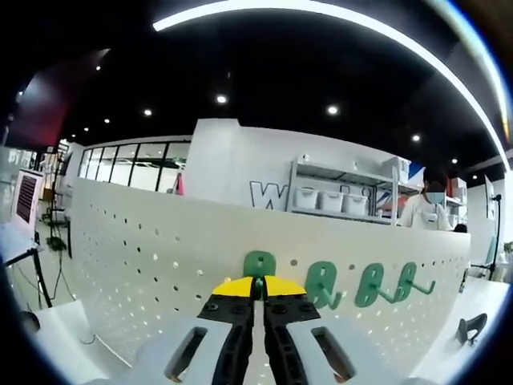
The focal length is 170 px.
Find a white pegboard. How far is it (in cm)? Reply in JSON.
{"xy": [144, 249], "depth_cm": 13.9}
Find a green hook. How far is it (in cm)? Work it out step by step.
Pixel: (258, 263)
Edges: (244, 262), (276, 265)
Size in the image = √((276 − 244)² + (265 − 262)²) = 32 px
Actual size ≈ 2.5 cm
Distance = focal length × actual size ÷ size in the image = 170 × 2.5 ÷ 32 = 13.3 cm
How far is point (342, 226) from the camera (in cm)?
12.3
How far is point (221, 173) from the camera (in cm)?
241.6
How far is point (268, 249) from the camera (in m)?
0.13
